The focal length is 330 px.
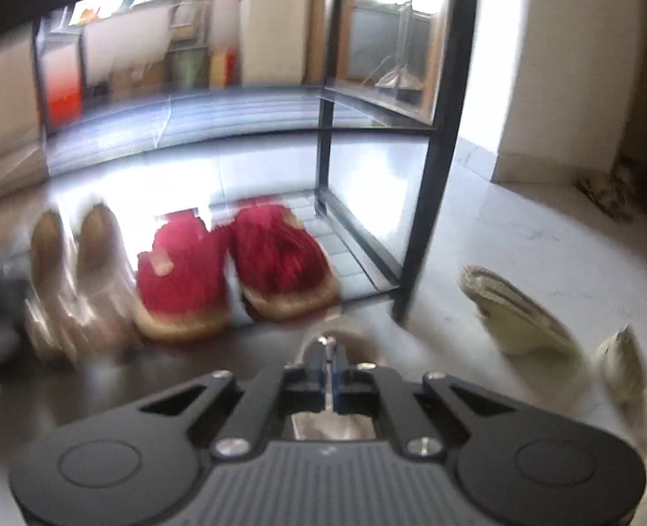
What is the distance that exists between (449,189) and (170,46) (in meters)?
2.565

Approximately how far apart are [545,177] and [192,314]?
48.59 inches

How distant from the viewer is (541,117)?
81.6 cm

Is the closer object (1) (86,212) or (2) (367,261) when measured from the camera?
(1) (86,212)

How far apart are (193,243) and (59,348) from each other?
0.217 meters

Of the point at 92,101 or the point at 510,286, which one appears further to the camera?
the point at 92,101

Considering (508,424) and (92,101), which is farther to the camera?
(92,101)

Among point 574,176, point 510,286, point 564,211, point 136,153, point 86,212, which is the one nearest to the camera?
point 136,153

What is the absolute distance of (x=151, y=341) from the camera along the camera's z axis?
291 millimetres

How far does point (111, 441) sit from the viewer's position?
51 mm

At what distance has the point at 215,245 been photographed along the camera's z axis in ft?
1.166

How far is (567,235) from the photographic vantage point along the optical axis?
0.685m

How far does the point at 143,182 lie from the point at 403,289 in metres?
0.726

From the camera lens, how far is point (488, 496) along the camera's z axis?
0.040m

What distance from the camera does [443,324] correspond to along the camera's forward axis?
432 millimetres

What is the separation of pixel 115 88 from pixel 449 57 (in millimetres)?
2696

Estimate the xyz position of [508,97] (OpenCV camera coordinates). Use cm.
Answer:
(53.5, -48.7, 74.8)

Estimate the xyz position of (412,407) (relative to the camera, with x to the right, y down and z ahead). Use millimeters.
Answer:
(22, 36, 73)

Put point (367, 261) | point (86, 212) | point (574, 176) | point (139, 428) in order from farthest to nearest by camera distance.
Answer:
point (574, 176) → point (367, 261) → point (86, 212) → point (139, 428)

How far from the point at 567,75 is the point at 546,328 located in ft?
3.216

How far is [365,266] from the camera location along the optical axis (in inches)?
18.48

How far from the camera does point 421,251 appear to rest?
14.72 inches

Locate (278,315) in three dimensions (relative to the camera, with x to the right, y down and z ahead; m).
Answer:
(-0.046, 0.052, 0.323)
